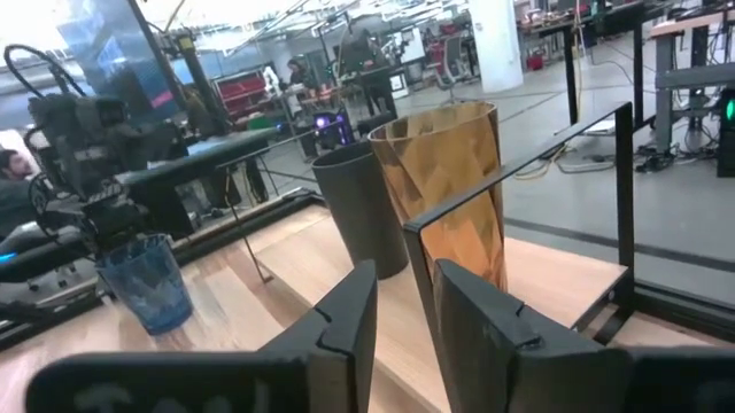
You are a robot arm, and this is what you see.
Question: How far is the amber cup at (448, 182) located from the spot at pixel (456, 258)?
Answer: 5.8 centimeters

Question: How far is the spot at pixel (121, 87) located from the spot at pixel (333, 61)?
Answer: 387.7 centimeters

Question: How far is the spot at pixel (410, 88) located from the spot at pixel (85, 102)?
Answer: 488.8 centimeters

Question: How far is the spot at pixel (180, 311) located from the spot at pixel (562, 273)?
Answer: 46.8 centimeters

